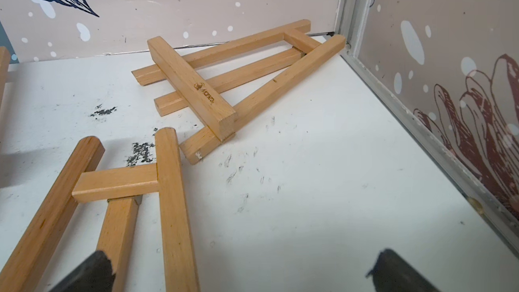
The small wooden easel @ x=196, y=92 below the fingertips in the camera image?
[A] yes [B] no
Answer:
B
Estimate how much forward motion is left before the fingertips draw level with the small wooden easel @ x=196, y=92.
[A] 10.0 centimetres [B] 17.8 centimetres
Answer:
B
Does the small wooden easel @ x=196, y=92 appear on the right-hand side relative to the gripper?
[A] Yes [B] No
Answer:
B
